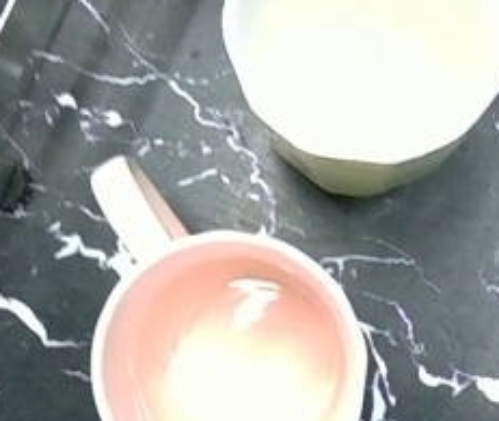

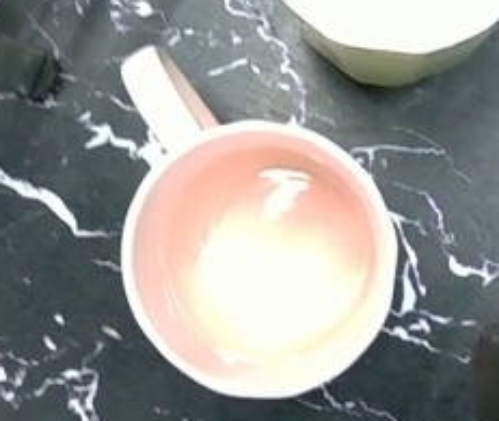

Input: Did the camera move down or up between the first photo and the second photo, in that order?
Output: Down.
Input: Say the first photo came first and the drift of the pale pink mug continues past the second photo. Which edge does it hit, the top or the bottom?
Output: The top.
